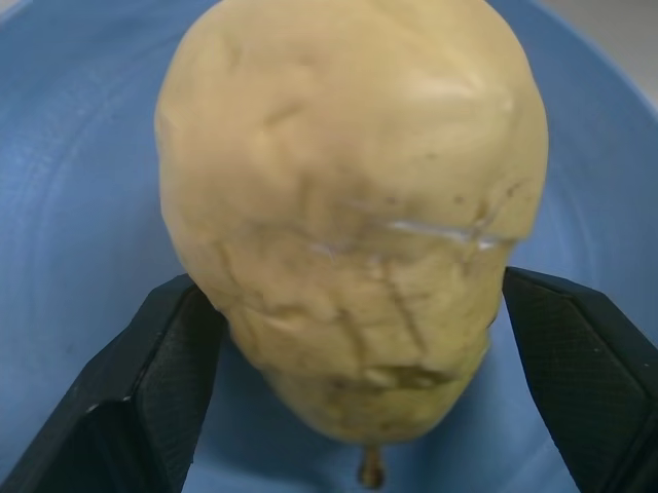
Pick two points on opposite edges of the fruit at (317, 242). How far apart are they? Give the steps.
True size ≈ 5.8 cm
Opposite edges: (173, 242), (516, 242)
Apparent size = 516 - 173 = 343 px
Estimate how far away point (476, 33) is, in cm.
6.1
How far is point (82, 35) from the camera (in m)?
0.108
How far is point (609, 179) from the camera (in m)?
0.121
